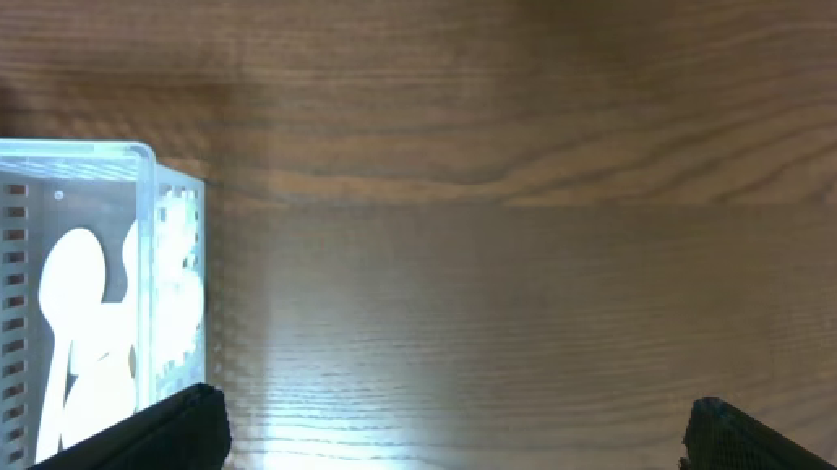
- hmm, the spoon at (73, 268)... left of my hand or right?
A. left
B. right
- A.
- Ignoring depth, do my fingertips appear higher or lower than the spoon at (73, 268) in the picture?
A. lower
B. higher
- A.
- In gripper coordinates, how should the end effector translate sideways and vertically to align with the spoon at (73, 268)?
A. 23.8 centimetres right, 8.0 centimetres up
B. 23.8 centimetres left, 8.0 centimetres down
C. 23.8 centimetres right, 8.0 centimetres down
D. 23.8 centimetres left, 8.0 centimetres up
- B.
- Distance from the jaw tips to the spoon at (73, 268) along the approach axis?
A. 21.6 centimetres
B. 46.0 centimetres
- A.
